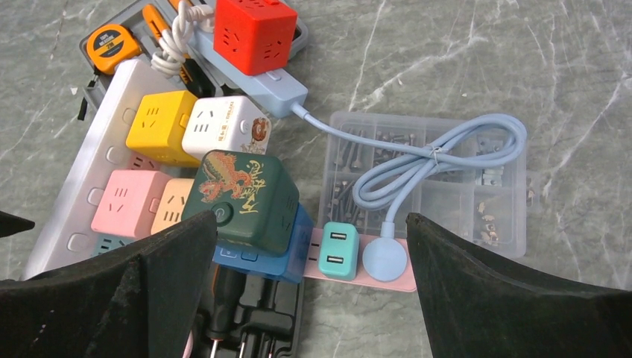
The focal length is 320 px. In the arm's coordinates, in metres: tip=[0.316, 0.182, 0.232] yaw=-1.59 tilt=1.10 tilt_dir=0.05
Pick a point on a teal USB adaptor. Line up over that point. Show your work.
Teal USB adaptor: at (340, 236)
Where the gripper would land: (332, 231)
Gap right in the image ≈ 0.006 m
Gap up in the image ≈ -0.004 m
Image right, in the arm's axes = (cos(yaw), sin(yaw)) = (cos(-1.59), sin(-1.59)) = (-0.019, -1.000)
Image up, in the arm's axes = (-sin(yaw), cos(yaw)) = (1.000, -0.019)
Move = gap right × image right + gap up × image up = 0.006 × (-0.019, -1.000) + (-0.004) × (1.000, -0.019) = (-0.004, -0.006) m
New position = tip + move = (0.316, 0.182) + (-0.004, -0.006) = (0.312, 0.176) m
Length of the move = √((-0.004)² + (-0.006)²) = 0.007 m
Lined up to begin with (within 0.02 m)? 0.007 < 0.02, so yes
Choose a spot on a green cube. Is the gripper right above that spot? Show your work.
Green cube: at (244, 188)
Where the gripper would land: (332, 231)
Gap right in the image ≈ -0.049 m
Gap up in the image ≈ 0.023 m
Image right, in the arm's axes = (cos(yaw), sin(yaw)) = (cos(-1.59), sin(-1.59)) = (-0.019, -1.000)
Image up, in the arm's axes = (-sin(yaw), cos(yaw)) = (1.000, -0.019)
Move = gap right × image right + gap up × image up = -0.049 × (-0.019, -1.000) + 0.023 × (1.000, -0.019) = (0.024, 0.049) m
New position = tip + move = (0.316, 0.182) + (0.024, 0.049) = (0.340, 0.231) m
Length of the move = √(0.024² + 0.049²) = 0.055 m
Lined up (within 0.02 m)? 0.055 ≥ 0.02, so no
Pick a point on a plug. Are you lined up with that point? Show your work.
Plug: at (229, 126)
Where the gripper would land: (332, 231)
Gap right in the image ≈ -0.090 m
Gap up in the image ≈ 0.089 m
Image right, in the arm's axes = (cos(yaw), sin(yaw)) = (cos(-1.59), sin(-1.59)) = (-0.019, -1.000)
Image up, in the arm's axes = (-sin(yaw), cos(yaw)) = (1.000, -0.019)
Move = gap right × image right + gap up × image up = -0.090 × (-0.019, -1.000) + 0.089 × (1.000, -0.019) = (0.091, 0.088) m
New position = tip + move = (0.316, 0.182) + (0.091, 0.088) = (0.407, 0.270) m
Length of the move = √(0.091² + 0.088²) = 0.127 m
Lined up (within 0.02 m)? 0.127 ≥ 0.02, so no
